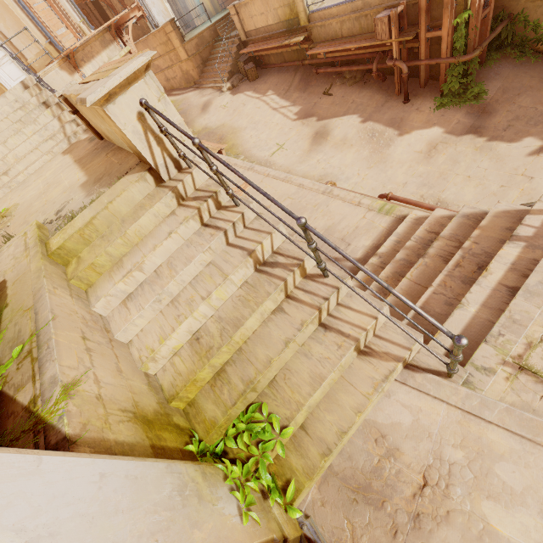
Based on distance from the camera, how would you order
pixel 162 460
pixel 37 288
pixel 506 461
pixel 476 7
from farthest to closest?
pixel 476 7 > pixel 37 288 > pixel 506 461 > pixel 162 460

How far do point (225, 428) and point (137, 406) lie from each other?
3.14ft

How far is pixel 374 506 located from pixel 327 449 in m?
0.58

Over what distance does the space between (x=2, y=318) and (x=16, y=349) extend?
0.92m

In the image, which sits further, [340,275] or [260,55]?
[260,55]

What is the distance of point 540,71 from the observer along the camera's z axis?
28.2 ft

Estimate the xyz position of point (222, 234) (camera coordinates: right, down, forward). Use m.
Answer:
(-0.63, -0.48, 3.53)

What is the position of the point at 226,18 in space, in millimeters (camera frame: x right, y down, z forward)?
(-2653, -15085, 16172)

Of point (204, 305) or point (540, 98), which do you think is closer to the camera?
point (204, 305)

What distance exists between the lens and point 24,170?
8117 millimetres

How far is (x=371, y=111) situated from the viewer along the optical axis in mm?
10750

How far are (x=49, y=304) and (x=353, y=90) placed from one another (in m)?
13.1

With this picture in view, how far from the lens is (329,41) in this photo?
11375 mm

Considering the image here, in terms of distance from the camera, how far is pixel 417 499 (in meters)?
2.39

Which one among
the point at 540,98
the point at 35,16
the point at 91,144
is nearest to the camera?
the point at 91,144

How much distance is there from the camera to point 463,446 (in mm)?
2457

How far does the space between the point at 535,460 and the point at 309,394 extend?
1.90 m

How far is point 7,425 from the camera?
6.35 feet

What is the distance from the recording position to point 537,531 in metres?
2.04

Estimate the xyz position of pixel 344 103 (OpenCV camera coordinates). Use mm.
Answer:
(3109, -7098, 11500)

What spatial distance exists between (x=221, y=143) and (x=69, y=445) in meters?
13.8

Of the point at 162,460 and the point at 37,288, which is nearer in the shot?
the point at 162,460

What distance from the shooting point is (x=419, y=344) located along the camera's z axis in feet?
9.83
